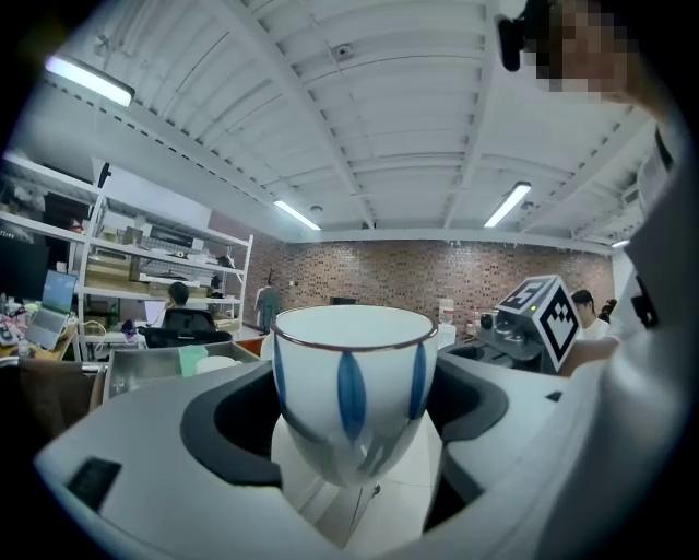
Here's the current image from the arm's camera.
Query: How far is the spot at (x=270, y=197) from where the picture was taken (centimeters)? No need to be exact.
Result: 261
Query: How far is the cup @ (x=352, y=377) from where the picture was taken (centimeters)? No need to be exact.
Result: 6
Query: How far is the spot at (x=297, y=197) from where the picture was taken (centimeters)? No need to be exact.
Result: 273
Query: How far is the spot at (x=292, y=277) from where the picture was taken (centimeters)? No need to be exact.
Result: 401
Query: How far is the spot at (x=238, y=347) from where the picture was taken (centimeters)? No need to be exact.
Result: 39
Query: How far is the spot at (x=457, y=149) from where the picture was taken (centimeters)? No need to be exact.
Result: 136
